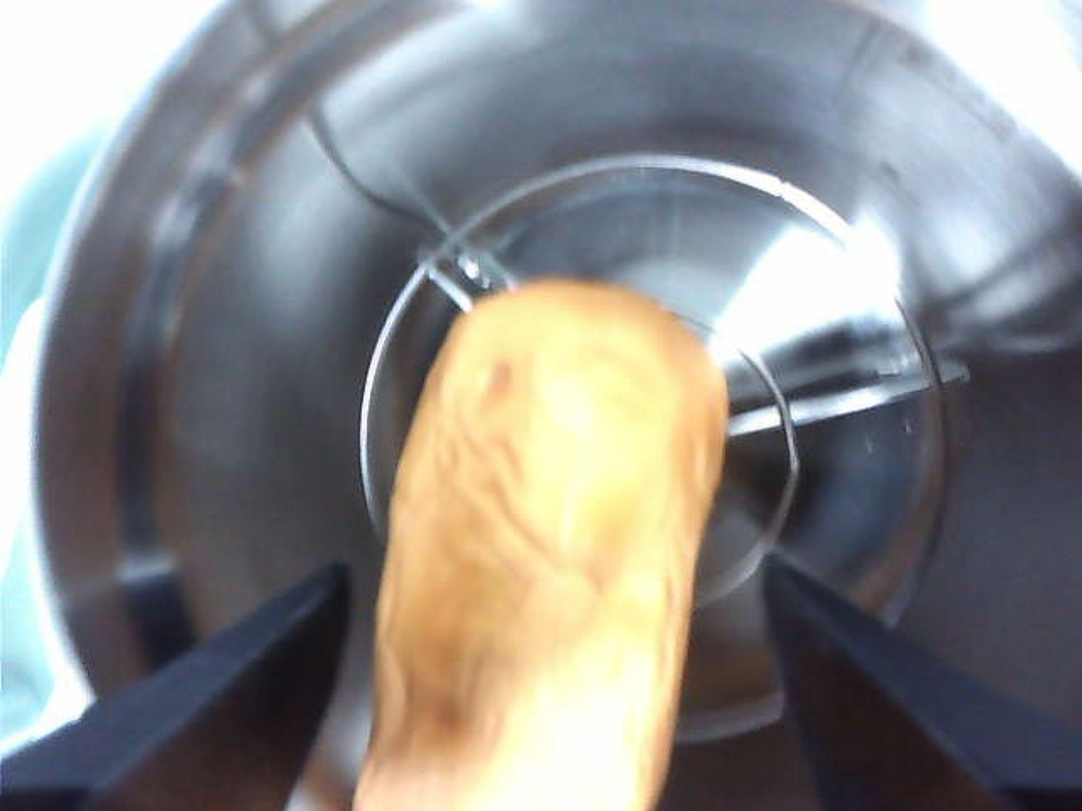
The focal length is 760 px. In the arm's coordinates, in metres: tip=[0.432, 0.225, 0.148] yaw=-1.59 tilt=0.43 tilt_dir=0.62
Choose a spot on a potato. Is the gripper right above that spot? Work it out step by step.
Potato: pixel (562, 465)
Going straight down, the gripper lands at: (560, 586)
Error right in the image ≈ 0.007 m
Error up in the image ≈ 0.022 m
Image right, in the arm's axes = (cos(yaw), sin(yaw)) = (cos(-1.59), sin(-1.59)) = (-0.019, -1.000)
Image up, in the arm's axes = (-sin(yaw), cos(yaw)) = (1.000, -0.019)
Move = error right × image right + error up × image up = 0.007 × (-0.019, -1.000) + 0.022 × (1.000, -0.019) = (0.022, -0.007) m
Goal = tip + move = (0.432, 0.225) + (0.022, -0.007) = (0.454, 0.218) m
Distance to move = √(0.022² + (-0.007)²) = 0.023 m
Lined up (within 0.02 m)? 0.023 ≥ 0.02, so no
